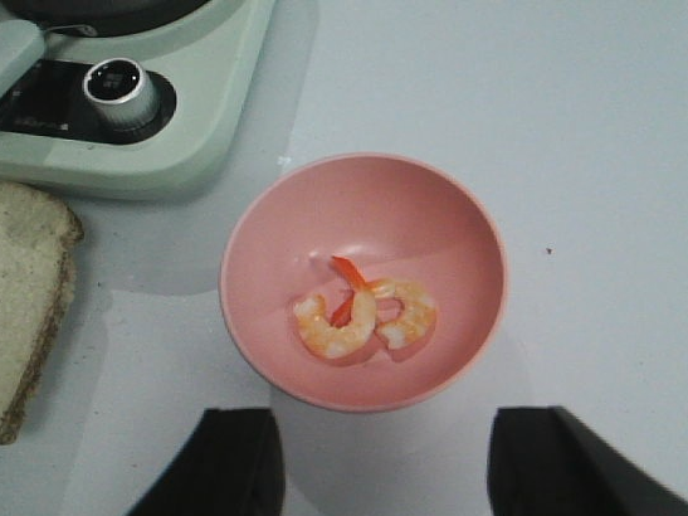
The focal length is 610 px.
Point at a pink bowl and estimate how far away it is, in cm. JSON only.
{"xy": [388, 213], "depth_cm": 33.4}
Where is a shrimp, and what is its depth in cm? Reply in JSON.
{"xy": [415, 320], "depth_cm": 32.2}
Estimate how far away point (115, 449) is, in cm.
31.3
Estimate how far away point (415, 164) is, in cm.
31.3
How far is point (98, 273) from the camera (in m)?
0.357
